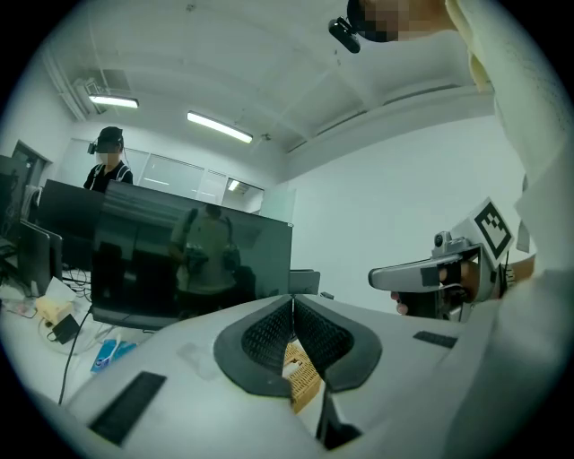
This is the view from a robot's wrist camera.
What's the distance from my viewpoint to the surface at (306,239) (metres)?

Around 2.03 m.

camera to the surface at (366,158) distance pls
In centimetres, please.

Around 152 cm.

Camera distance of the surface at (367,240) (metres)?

Around 1.32 m.

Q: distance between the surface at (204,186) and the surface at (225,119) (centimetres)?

Around 149 cm.

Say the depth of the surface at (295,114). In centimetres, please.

Around 222 cm.

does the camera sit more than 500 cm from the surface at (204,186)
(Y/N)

N.

